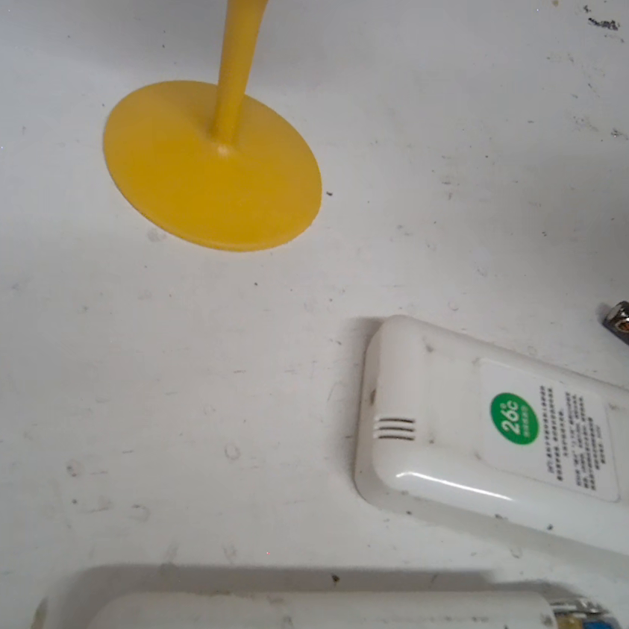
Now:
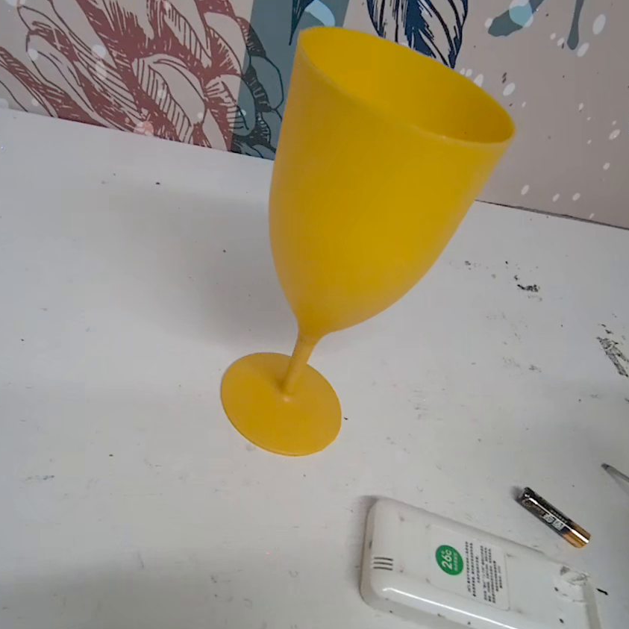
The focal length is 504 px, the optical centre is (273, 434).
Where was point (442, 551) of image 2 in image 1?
[502, 404]
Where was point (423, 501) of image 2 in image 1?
[459, 325]
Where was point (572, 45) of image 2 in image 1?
out of view
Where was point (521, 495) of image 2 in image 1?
[613, 315]
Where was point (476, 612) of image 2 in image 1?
[562, 507]
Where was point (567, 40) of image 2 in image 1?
out of view
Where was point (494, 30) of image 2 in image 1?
out of view
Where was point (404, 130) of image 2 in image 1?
out of view
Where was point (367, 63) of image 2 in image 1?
out of view
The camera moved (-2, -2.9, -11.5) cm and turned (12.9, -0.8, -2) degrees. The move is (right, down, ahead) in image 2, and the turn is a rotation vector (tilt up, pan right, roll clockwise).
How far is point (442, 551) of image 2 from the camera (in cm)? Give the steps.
In image 1: (502, 404)
Lens distortion: small, but non-square pixels can throw off triangulation
Estimated depth ≈ 25.1 cm
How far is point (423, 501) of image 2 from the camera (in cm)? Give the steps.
In image 1: (459, 325)
Lens distortion: small, but non-square pixels can throw off triangulation
Estimated depth ≈ 29.0 cm
